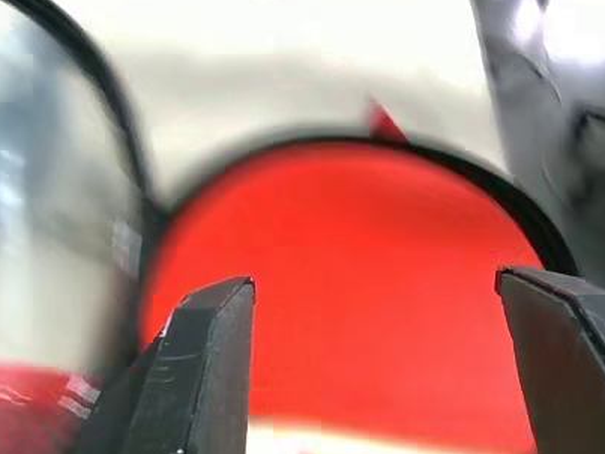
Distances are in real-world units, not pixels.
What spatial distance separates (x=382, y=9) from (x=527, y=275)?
13.99 inches

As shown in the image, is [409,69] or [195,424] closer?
[195,424]

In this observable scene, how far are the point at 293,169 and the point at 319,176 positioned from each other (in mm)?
12

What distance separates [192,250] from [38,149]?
3.72 inches

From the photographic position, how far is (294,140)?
11.23 inches

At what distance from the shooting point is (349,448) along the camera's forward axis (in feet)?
0.620

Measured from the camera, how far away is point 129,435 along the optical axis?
0.204 feet

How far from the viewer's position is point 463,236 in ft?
0.849

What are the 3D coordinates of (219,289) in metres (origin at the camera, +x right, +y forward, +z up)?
(-0.013, 0.094, -0.010)

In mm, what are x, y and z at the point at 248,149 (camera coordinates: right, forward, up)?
(-25, 278, 36)

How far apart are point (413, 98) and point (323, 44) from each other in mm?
72

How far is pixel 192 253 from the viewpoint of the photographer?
0.233 metres

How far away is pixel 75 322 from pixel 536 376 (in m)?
0.171

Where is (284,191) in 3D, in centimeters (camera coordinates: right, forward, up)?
(-0.8, 26.3, 1.6)

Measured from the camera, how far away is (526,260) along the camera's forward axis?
252 millimetres

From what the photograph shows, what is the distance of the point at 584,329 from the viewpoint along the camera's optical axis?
0.075m

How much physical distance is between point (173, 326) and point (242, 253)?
15.9 centimetres

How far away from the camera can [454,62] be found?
14.72 inches

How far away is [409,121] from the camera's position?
1.069 feet
